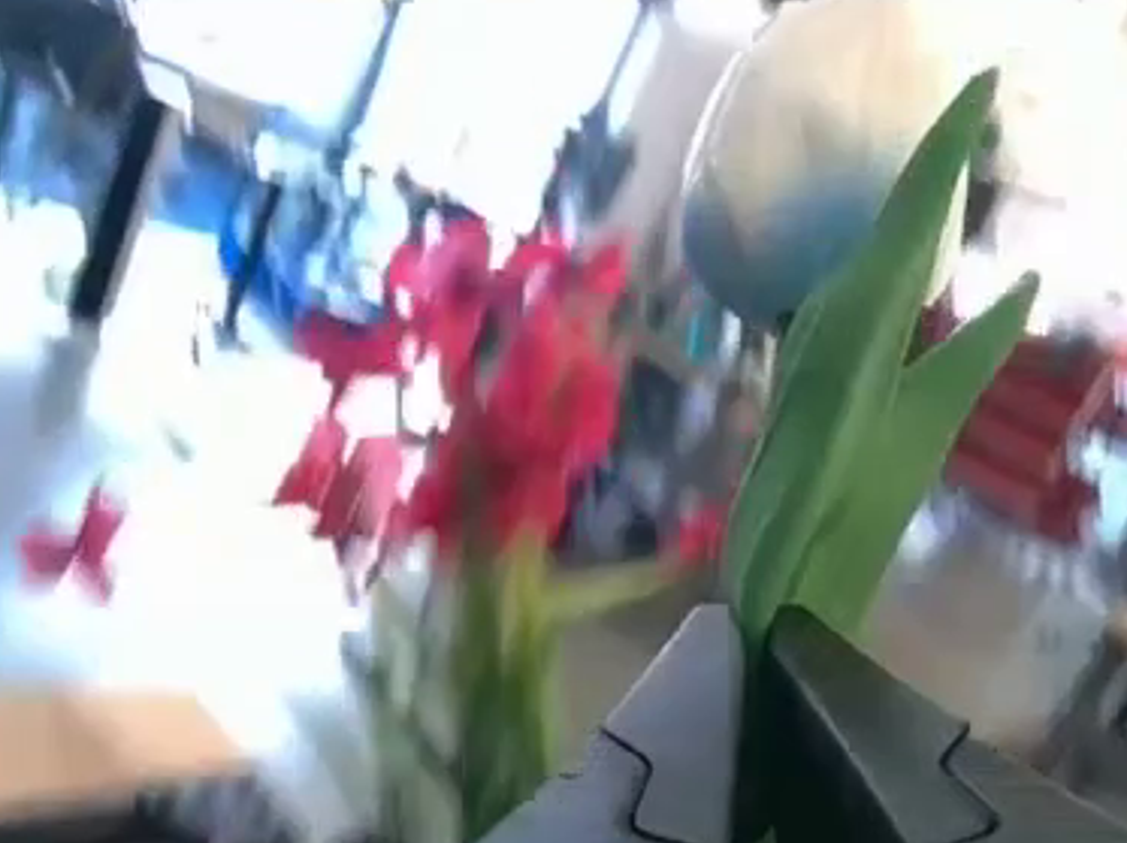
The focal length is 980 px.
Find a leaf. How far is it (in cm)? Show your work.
Location: (850, 330)
Edge pixels: (789, 327), (898, 364)
Apparent span = √((898 - 789)² + (364 - 327)²) = 115 px
Actual span ≈ 1.3 cm
Depth = focal length · actual span / apparent span = 980 · 1.3 / 115 = 11.1 cm
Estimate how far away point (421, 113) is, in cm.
360.1
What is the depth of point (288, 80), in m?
3.42
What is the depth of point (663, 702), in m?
0.08
